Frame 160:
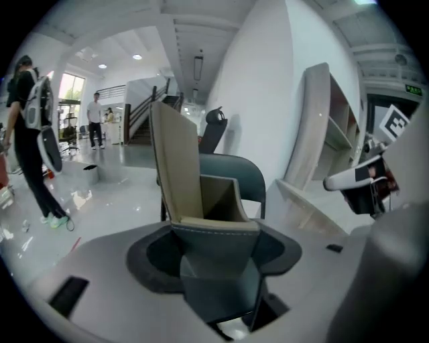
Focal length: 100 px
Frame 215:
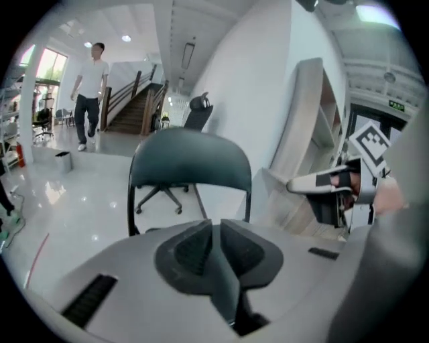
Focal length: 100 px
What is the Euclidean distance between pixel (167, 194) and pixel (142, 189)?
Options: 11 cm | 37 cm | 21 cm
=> 37 cm
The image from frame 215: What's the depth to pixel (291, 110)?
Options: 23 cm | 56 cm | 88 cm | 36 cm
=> 36 cm
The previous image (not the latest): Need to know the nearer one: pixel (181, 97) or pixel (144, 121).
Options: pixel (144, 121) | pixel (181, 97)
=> pixel (144, 121)
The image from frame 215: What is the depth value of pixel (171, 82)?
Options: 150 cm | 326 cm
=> 326 cm
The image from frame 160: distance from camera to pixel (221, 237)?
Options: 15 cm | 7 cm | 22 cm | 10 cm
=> 7 cm
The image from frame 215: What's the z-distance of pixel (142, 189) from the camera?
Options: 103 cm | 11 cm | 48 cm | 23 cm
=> 103 cm
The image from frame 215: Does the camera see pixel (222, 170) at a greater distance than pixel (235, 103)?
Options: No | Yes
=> No
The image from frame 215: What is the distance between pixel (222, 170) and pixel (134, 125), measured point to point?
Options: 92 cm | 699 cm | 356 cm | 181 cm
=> 356 cm
